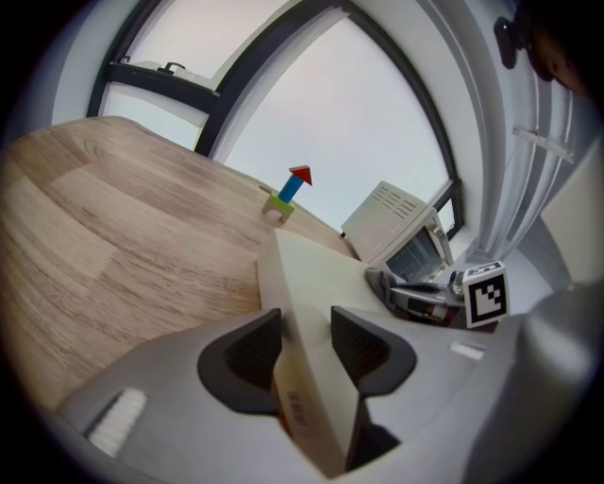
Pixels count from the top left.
[INFO] point (366, 354) camera distance (centimeters): 6.9
[INFO] nearest to cam (point (367, 206)|the board at (316, 275)): board at (316, 275)
[INFO] point (262, 198) depth (from camera) (centimeters): 36.4
[INFO] point (243, 337) distance from lens (centimeters): 6.4
[INFO] point (266, 317) depth (from camera) (centimeters): 9.7
[INFO] viewer distance to point (239, 180) (centimeters): 35.6
[INFO] distance camera to point (416, 201) (centimeters): 32.9
